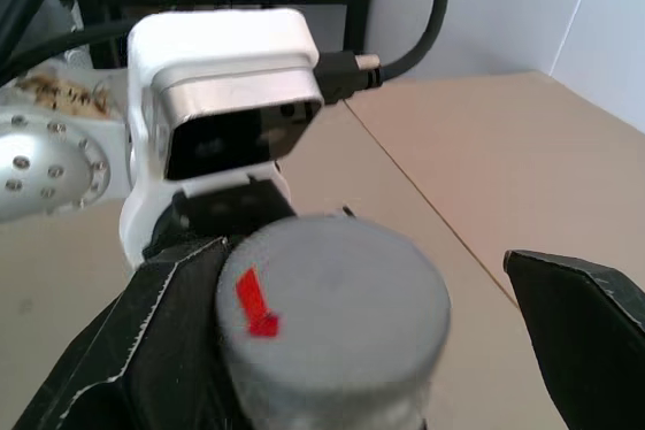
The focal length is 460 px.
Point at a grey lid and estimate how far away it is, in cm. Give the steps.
Location: (330, 286)
Opposite edges: (219, 316), (448, 296)
Apparent size = √((448 - 219)² + (316 - 296)²) = 230 px
Real size ≈ 4.4 cm
Distance = focal length × real size / apparent size = 460 × 4.4 / 230 = 8.8 cm
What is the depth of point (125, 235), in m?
0.151
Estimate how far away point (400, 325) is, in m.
0.081
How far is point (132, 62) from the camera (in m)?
0.106
